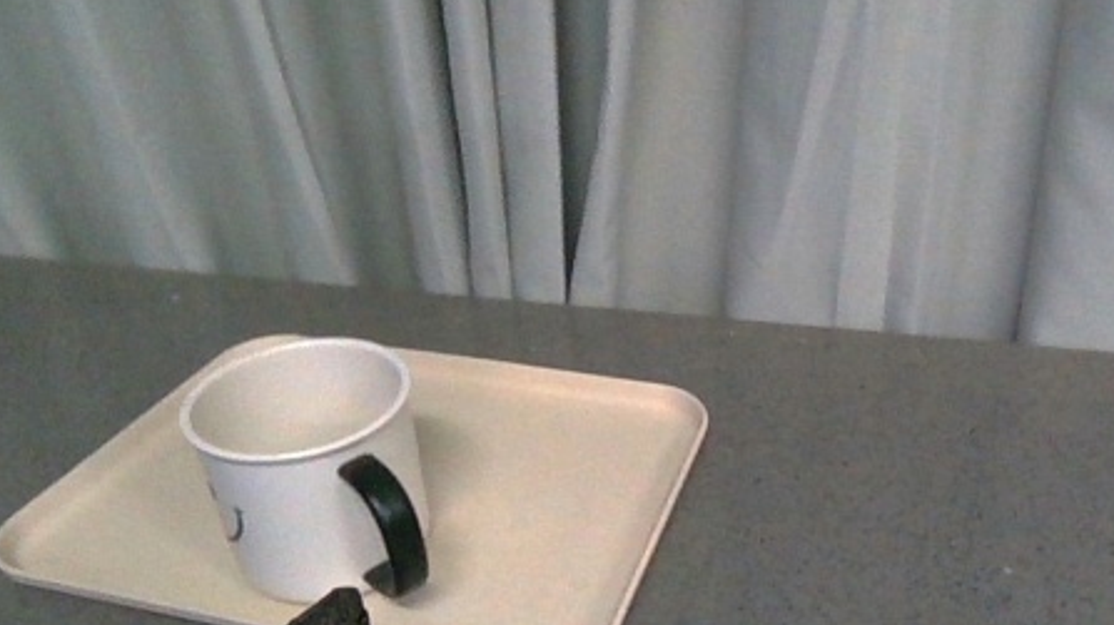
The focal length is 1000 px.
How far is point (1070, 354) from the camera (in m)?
0.633
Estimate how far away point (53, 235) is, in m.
0.786
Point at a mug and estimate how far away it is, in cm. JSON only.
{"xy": [302, 427], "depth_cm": 46.6}
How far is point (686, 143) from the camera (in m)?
0.624
